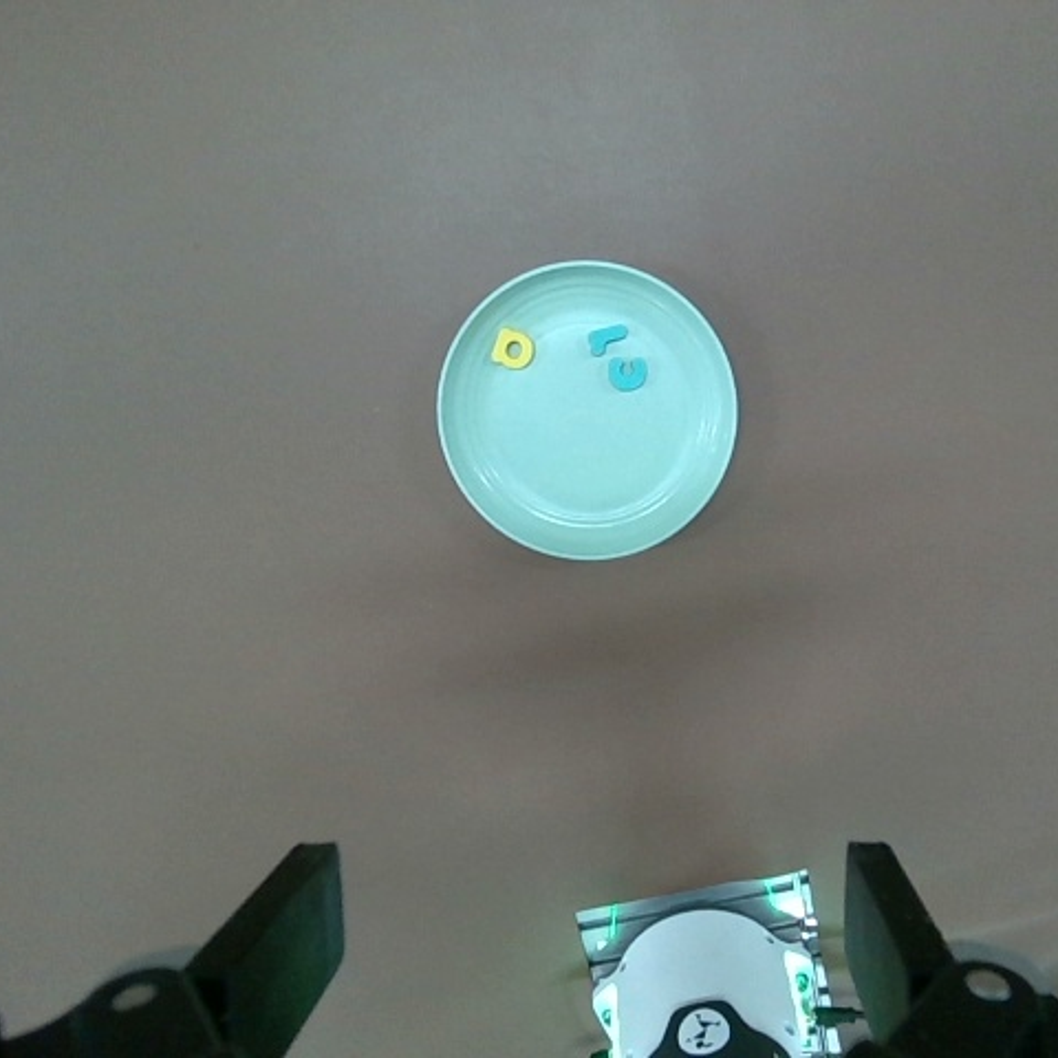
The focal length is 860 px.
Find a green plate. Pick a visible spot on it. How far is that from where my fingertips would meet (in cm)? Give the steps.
Where the fingertips would meet: at (596, 861), depth ≈ 16.4 cm
Green plate: at (587, 450), depth ≈ 59.2 cm
Forward = object depth - fingertip depth = 59.2 - 16.4 = 42.8 cm
Right of the fingertips ≈ -3.3 cm
Down from the fingertips ≈ -12.3 cm
Straight-line distance = sqrt(forward^2 + right^2 + down^2) = sqrt(42.8^2 + (-3.3)^2 + (-12.3)^2) = 44.7 cm
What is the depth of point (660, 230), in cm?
56.0
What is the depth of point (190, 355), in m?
0.567
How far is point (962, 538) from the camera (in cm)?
63.0
